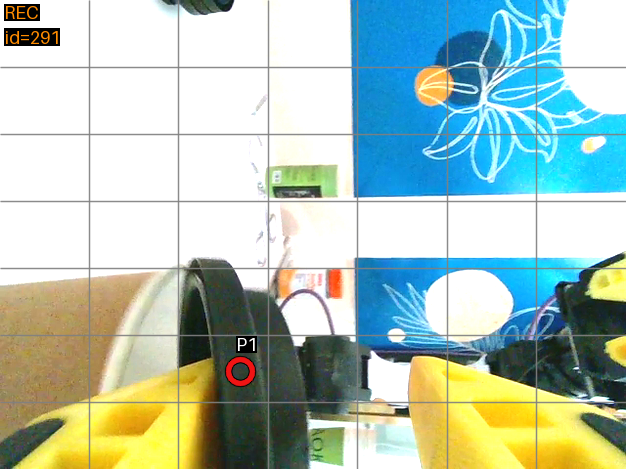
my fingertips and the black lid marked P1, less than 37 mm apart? Yes.
